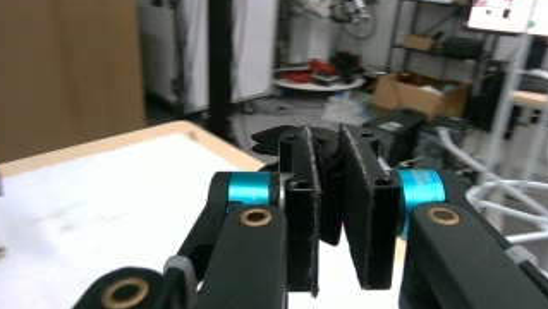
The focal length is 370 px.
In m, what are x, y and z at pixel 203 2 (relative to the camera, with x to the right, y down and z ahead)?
(-0.301, -0.653, 1.591)

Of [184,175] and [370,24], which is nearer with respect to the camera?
[184,175]

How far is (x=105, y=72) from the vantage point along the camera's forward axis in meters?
1.900

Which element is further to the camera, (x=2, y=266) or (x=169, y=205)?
(x=169, y=205)

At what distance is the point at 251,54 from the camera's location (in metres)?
2.518

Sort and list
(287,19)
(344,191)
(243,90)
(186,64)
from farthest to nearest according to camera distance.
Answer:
1. (287,19)
2. (243,90)
3. (186,64)
4. (344,191)

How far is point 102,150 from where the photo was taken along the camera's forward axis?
0.679m

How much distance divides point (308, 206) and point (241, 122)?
241.8 cm

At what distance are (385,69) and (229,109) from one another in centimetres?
221.9

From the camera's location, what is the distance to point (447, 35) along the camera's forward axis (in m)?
2.992

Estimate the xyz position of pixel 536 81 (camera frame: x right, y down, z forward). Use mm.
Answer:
(949, -263, 1298)

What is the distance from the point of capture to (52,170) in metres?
0.594

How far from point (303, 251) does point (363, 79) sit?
3.301 meters

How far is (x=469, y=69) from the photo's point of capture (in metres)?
2.856

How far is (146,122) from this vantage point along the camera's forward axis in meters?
2.257

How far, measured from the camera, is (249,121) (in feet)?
8.236

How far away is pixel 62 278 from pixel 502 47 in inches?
119.76

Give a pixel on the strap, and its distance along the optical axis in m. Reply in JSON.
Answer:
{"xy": [332, 196], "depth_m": 0.112}
